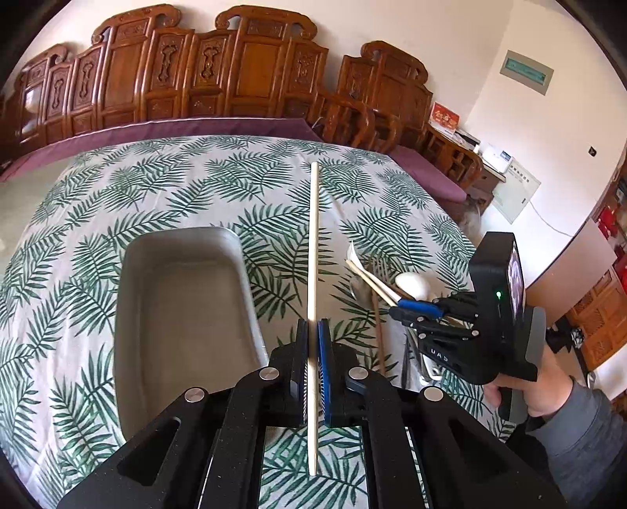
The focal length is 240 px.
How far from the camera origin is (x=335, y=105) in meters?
0.87

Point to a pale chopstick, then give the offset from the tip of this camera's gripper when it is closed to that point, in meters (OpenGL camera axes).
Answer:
(313, 251), offset (0.001, 0.044, -0.019)

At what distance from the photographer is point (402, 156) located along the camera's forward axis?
1117 mm

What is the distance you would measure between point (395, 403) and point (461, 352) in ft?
0.51

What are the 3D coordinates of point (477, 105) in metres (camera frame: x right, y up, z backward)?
(1.374, 1.351, -1.322)

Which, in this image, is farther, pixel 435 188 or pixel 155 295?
pixel 435 188

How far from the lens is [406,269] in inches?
14.11

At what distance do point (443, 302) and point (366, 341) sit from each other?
9.9 centimetres

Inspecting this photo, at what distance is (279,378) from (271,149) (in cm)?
55.5

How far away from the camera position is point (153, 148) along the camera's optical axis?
41.5cm

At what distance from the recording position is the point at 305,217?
374 mm

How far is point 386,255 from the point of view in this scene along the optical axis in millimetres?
368

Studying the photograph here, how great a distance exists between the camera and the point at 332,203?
1.381ft

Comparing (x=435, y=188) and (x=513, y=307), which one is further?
(x=435, y=188)

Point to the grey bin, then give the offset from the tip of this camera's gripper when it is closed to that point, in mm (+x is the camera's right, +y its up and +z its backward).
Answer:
(178, 309), offset (-139, -9, -87)

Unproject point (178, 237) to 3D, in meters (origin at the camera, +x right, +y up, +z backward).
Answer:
(-0.141, 0.031, -0.224)

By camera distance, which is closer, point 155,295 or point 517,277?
point 517,277

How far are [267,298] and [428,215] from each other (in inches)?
17.20

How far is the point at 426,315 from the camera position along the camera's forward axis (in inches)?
9.32
